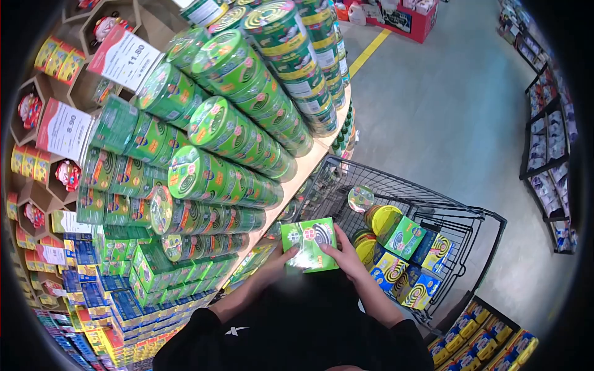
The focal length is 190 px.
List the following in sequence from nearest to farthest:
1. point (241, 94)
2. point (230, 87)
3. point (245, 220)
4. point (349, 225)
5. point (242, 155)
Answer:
point (230, 87)
point (241, 94)
point (242, 155)
point (245, 220)
point (349, 225)

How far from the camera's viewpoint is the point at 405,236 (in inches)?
22.24

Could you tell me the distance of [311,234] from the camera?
1.500 feet

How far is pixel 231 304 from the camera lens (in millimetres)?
384

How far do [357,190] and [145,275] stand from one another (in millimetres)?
974

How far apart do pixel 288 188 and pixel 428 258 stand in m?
0.651

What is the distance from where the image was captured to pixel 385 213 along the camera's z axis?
68.0 cm

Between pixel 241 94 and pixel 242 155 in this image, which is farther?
pixel 242 155

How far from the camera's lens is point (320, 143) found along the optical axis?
2.780ft

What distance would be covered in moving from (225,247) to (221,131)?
496mm

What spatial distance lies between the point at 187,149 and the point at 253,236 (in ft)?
1.847

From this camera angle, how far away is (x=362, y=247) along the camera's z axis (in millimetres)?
685

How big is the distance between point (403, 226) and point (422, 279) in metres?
0.209

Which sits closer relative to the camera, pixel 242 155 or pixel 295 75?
pixel 295 75

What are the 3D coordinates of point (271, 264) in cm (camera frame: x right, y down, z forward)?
(-5.1, 19.5, 44.0)

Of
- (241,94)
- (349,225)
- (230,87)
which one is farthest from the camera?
(349,225)

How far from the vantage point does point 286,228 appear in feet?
1.547

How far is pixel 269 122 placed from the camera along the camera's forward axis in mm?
549

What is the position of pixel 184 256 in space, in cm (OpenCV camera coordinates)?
(-35.3, 23.2, 52.3)

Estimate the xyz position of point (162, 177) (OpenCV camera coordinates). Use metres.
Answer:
(-0.414, -0.029, 0.502)

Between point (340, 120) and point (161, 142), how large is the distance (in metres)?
0.720

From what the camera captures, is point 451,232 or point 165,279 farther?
point 451,232

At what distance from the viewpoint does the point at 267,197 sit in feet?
2.397
